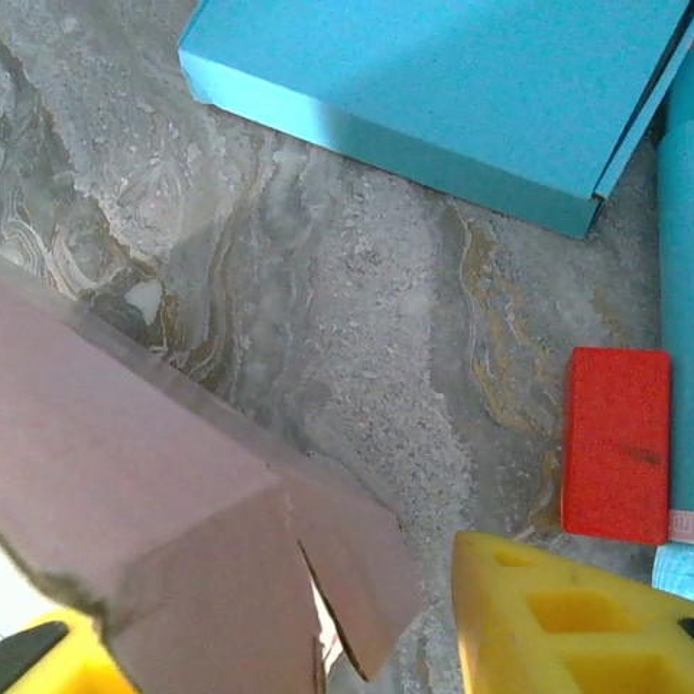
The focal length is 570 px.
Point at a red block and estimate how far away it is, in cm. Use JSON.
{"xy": [616, 444], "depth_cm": 17.6}
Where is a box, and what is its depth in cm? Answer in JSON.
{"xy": [513, 107], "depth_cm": 20.9}
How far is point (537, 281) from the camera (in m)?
0.22
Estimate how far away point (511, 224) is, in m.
0.23
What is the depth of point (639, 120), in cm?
19.7
